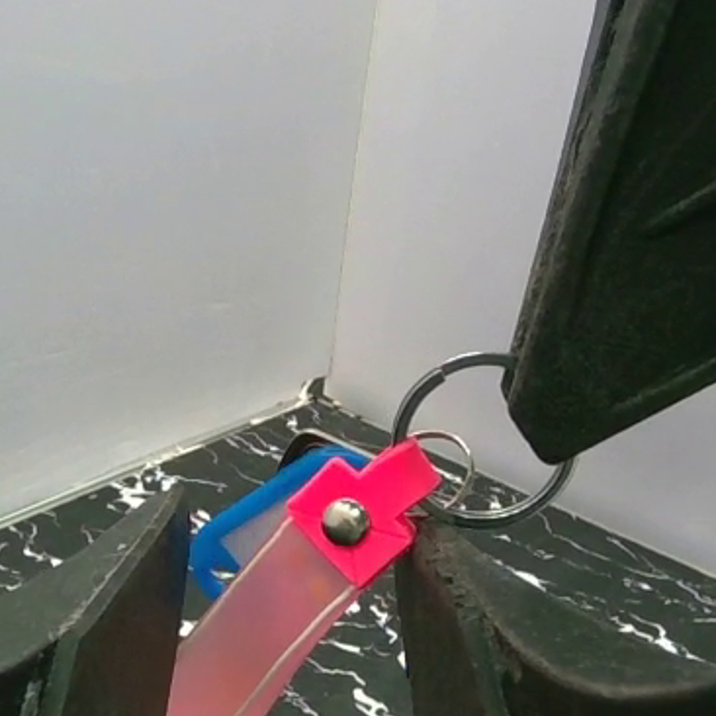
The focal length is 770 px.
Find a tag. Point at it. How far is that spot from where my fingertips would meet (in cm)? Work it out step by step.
Where the fingertips would meet: pixel (287, 519), depth ≈ 14.9 cm
Tag: pixel (304, 578), depth ≈ 12.4 cm
Ahead = object depth - fingertip depth = 12.4 - 14.9 = -2.5 cm
Right of the fingertips ≈ 0.3 cm
Down from the fingertips ≈ 0.6 cm
Distance = √(ahead² + right² + down²) = √((-2.5)² + 0.3² + 0.6²) = 2.6 cm
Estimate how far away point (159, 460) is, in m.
0.659
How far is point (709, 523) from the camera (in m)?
0.612
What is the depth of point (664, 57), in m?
0.094
